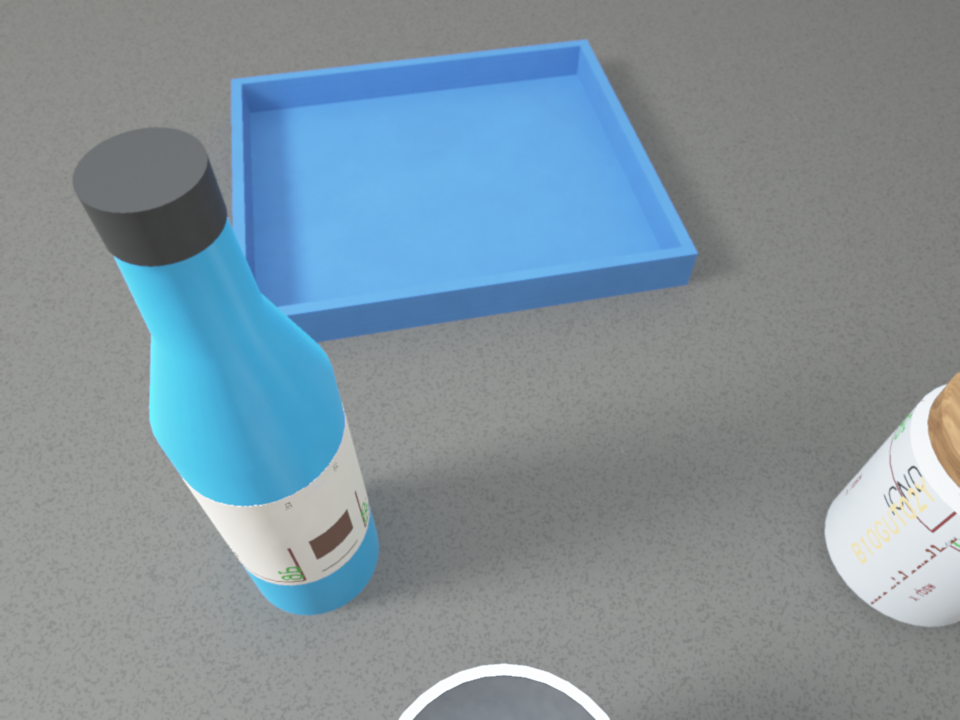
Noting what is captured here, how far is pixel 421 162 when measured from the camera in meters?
0.523

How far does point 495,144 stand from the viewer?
535mm

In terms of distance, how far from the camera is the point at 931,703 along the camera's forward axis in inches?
12.55

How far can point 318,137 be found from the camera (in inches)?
21.23

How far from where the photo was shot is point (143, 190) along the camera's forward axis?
167 mm

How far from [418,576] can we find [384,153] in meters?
0.308

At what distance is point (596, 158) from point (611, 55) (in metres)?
0.136

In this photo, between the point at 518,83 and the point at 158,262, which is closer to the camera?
the point at 158,262

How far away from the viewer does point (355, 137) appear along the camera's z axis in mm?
539

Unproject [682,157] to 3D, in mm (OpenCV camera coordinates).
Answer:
(144, -144, 532)

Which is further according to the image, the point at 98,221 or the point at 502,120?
the point at 502,120

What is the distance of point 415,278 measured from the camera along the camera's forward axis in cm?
45.8

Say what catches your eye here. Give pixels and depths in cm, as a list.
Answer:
- bottle (233,376): 21.1 cm

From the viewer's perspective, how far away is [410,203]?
498mm

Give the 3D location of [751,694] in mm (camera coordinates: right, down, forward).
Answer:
(117, 144, 321)

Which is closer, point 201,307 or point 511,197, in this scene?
point 201,307

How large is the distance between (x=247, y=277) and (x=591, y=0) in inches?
22.33

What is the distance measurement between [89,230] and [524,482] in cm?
33.2
